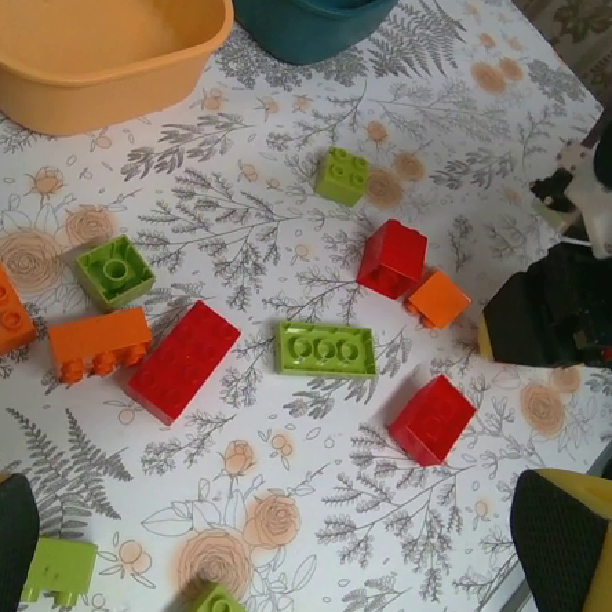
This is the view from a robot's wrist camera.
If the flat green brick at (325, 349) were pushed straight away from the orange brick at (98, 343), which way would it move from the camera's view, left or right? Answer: right
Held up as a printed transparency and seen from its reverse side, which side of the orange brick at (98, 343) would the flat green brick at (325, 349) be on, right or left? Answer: left
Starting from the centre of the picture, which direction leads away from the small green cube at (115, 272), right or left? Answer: right
